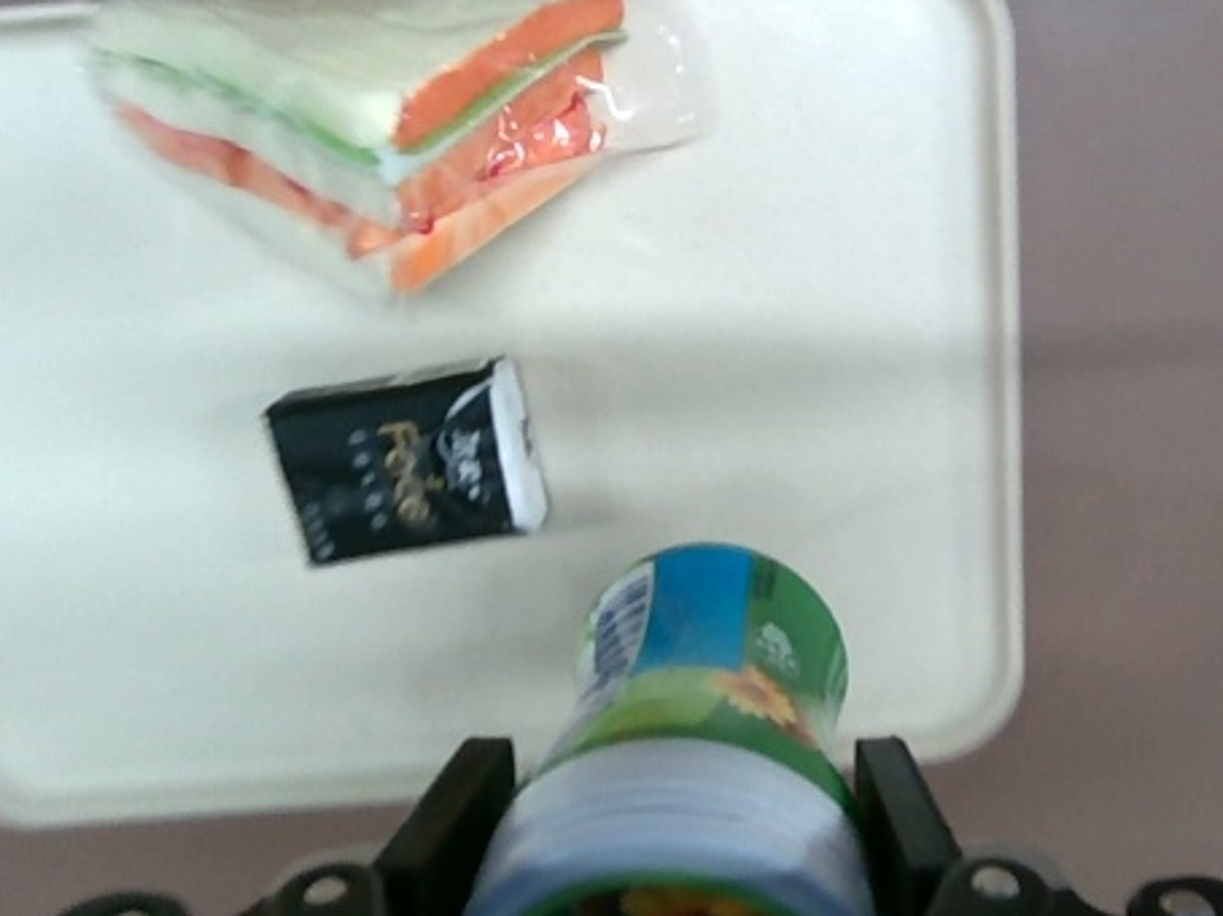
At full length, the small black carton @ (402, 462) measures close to 0.08 meters.
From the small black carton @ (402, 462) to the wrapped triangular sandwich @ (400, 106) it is 0.12 meters.
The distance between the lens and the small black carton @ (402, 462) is 0.31 meters.
